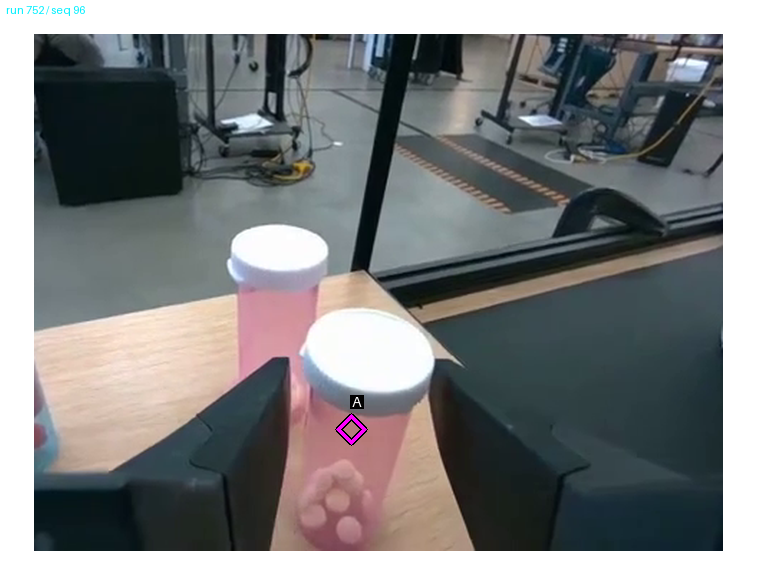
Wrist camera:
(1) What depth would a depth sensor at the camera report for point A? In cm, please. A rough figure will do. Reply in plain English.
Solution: The camera is 9 cm from point A.
